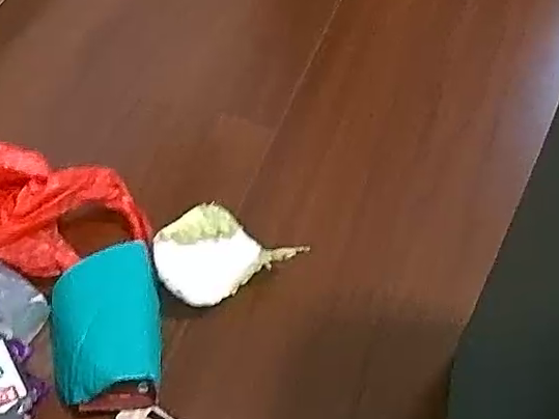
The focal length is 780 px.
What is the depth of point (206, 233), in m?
0.617
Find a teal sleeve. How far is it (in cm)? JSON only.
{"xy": [105, 335], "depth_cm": 54.1}
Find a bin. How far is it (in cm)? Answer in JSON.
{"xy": [518, 318], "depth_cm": 40.4}
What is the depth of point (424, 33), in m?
0.837
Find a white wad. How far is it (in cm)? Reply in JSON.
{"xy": [208, 256], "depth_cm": 60.9}
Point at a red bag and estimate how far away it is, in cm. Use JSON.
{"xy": [34, 205], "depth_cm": 59.4}
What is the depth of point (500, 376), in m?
0.430
